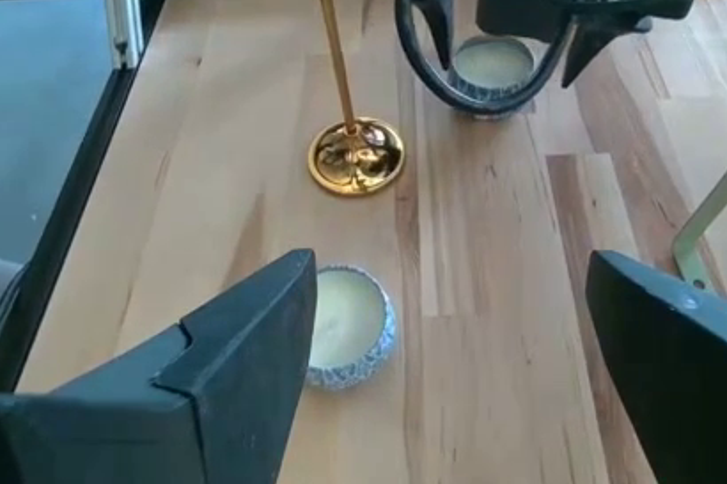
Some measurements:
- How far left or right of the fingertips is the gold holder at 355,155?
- Estimate: 48 millimetres to the left.
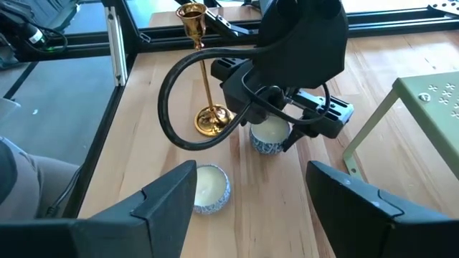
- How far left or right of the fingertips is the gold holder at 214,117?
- Estimate: 45 millimetres to the left.
